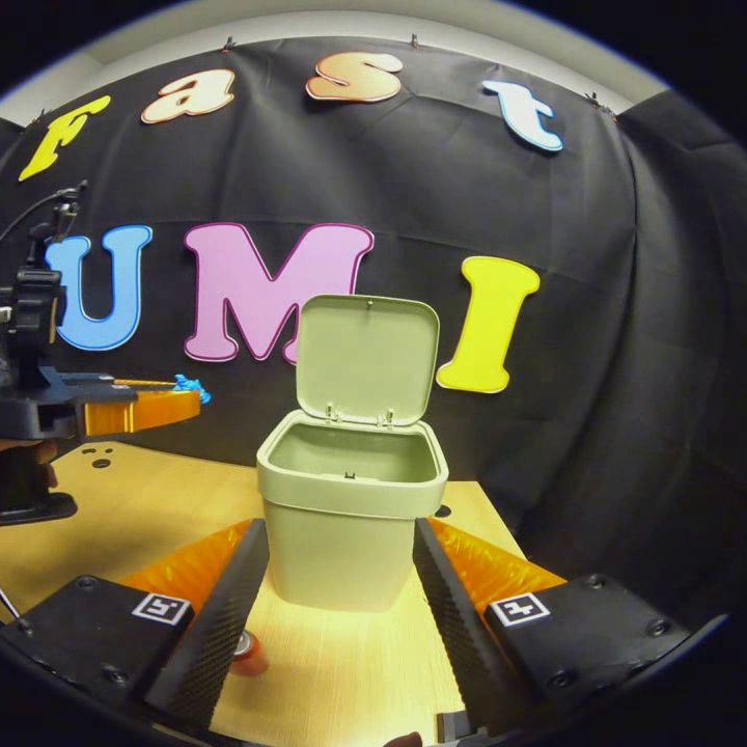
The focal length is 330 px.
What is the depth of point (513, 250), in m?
0.514
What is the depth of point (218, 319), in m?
0.590
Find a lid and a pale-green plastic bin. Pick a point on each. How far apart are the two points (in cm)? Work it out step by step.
Lid: pixel (366, 340), depth ≈ 44.9 cm
Pale-green plastic bin: pixel (353, 465), depth ≈ 52.8 cm
Offset in the image plane ≈ 21.8 cm
Depth offset = 52.8 - 44.9 = 7.9 cm
Distance = √(offset in the image plane² + depth offset²) = √(21.8² + 7.9²) = 23.2 cm
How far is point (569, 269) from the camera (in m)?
0.514
